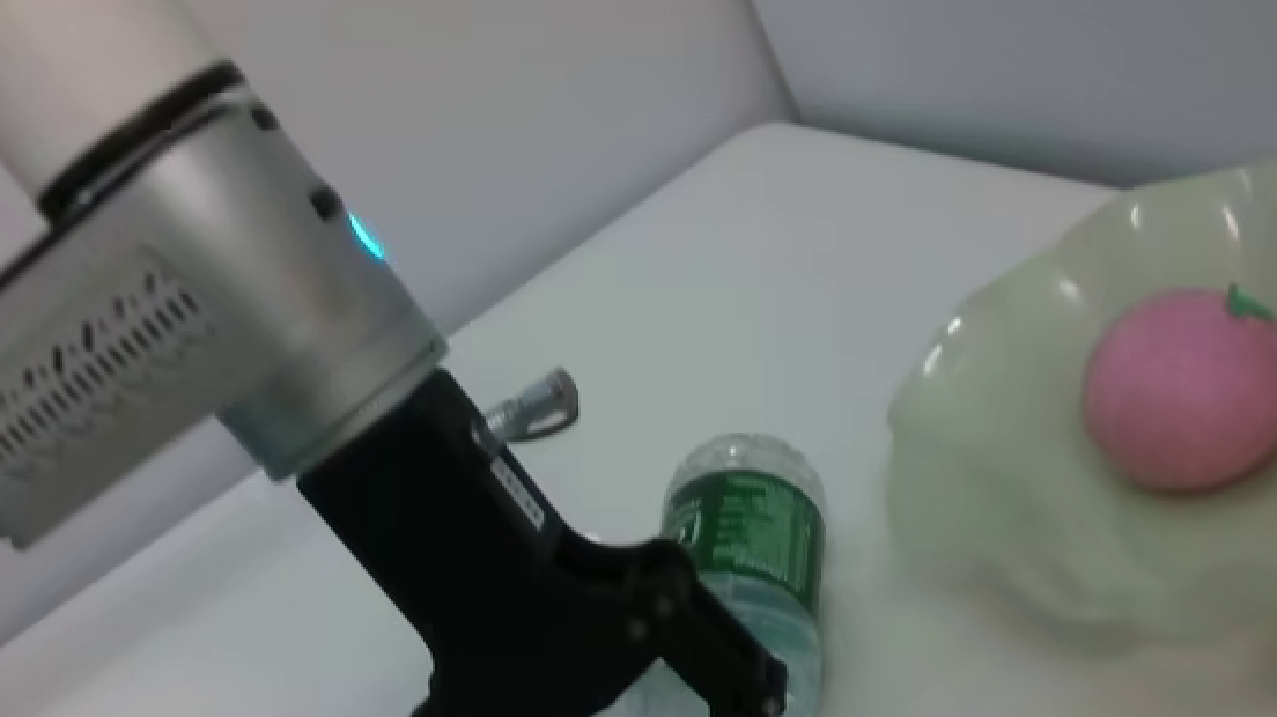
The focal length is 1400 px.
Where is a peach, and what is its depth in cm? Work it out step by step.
Pixel: (1192, 385)
Endpoints: (1193, 290), (1193, 491)
Size in the image = 491 − 290 = 201 px
Real size ≈ 6.2 cm
Depth = focal length × real size / size in the image = 1400 × 6.2 / 201 = 43.2 cm
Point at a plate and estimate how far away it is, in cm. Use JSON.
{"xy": [986, 491], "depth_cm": 46.3}
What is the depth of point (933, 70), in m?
0.72
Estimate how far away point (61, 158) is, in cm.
28.0
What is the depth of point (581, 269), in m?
0.83
